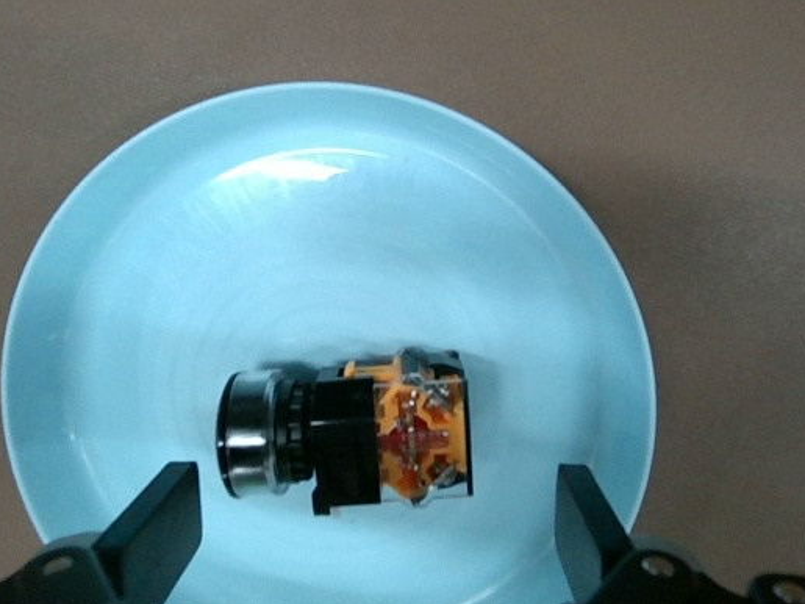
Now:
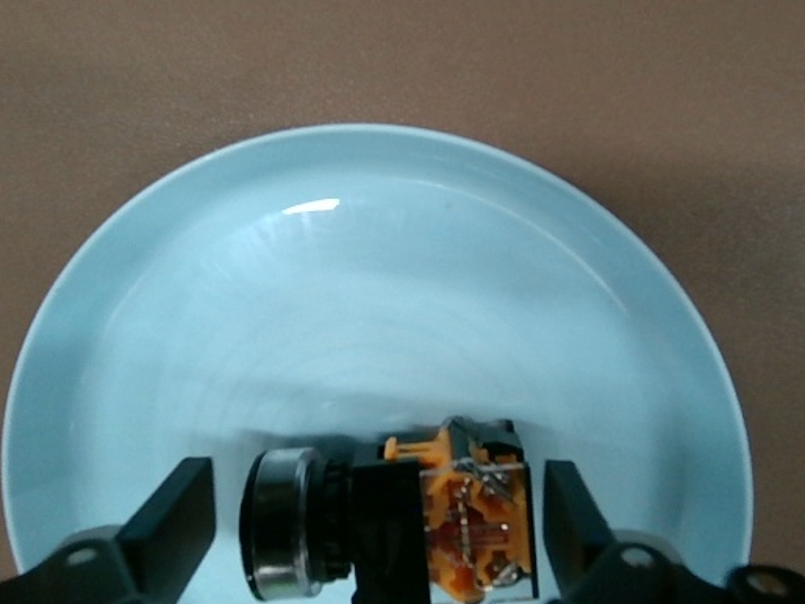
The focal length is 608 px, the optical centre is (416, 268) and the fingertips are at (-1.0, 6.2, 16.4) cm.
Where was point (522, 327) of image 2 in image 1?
[469, 270]
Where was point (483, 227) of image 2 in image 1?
[438, 180]
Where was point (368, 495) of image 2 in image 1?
[328, 409]
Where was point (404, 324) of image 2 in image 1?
[365, 264]
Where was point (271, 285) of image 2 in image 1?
[248, 227]
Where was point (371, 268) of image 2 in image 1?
[338, 215]
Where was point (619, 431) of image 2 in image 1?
[549, 364]
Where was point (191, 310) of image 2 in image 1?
[174, 248]
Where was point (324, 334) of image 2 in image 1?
[294, 271]
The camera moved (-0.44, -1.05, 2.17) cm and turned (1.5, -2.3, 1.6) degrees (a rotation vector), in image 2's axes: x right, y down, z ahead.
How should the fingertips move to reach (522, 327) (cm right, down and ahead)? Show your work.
Match in image 1: (469, 270)
Lens distortion: small
With the camera's turn undone = (469, 270) rotated by (-1.5, 2.3, -1.6) degrees = (494, 284)
Shift in y = 284 - 327 = -43 px
Pixels from centre = 284 - 268 = 16 px
Depth = (focal length * move down - pixels from centre * move ahead) / shift = (608 * (-1.05) - 16 * 2.17) / (-43) = (-638.4 - 34.72) / (-43) = -673.12 / (-43) = 15.7 cm
Right of the camera = (x - centre x) * depth / focal length = (522 - 416) * 15.7 / 608 = 2.7 cm
Down from the camera = (y - centre y) * depth / focal length = (327 - 268) * 15.7 / 608 = 1.5 cm
From the fingertips = (right, down, depth) - fingertips = (2.7, 1.5, 15.7) - (-1.0, 6.2, 16.4) = (3.7, -4.7, -0.7) cm
Is that point where the fingertips would close? no
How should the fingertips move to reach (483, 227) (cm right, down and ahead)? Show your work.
Match in image 1: (438, 180)
Lens distortion: small
With the camera's turn undone = (438, 180) rotated by (-1.5, 2.3, -1.6) degrees = (460, 195)
Shift in y = 195 - 227 = -32 px
Pixels from centre = 195 - 268 = -73 px
Depth = (focal length * move down - pixels from centre * move ahead) / shift = (608 * (-1.05) - (-73) * 2.17) / (-32) = (-638.4 - (-158.41)) / (-32) = -479.99 / (-32) = 15.0 cm
Right of the camera = (x - centre x) * depth / focal length = (483 - 416) * 15.0 / 608 = 1.7 cm
Down from the camera = (y - centre y) * depth / focal length = (227 - 268) * 15.0 / 608 = -1.0 cm
From the fingertips = (right, down, depth) - fingertips = (1.7, -1.0, 15.0) - (-1.0, 6.2, 16.4) = (2.7, -7.2, -1.4) cm
Is that point where the fingertips would close? no
